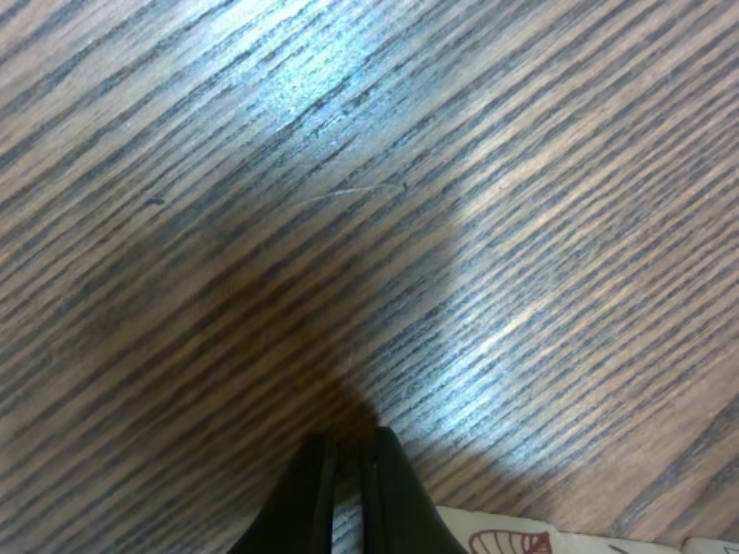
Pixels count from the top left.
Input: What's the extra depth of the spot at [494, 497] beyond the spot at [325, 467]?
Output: around 23 millimetres
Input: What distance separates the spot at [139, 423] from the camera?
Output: around 91 millimetres
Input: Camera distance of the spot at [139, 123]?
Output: around 83 millimetres
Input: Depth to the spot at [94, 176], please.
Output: around 84 millimetres
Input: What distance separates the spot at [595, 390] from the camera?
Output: around 103 millimetres
